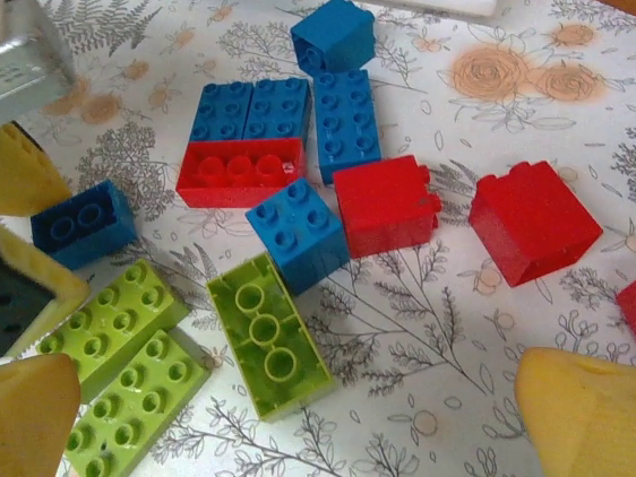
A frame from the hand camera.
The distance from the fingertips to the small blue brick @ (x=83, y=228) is 18 centimetres.
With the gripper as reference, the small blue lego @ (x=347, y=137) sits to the right.
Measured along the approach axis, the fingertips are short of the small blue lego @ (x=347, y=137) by 15 centimetres.
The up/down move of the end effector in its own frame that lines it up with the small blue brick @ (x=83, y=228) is 4 centimetres down.
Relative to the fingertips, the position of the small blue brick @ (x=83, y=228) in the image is higher.
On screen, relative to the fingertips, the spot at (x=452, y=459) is lower.
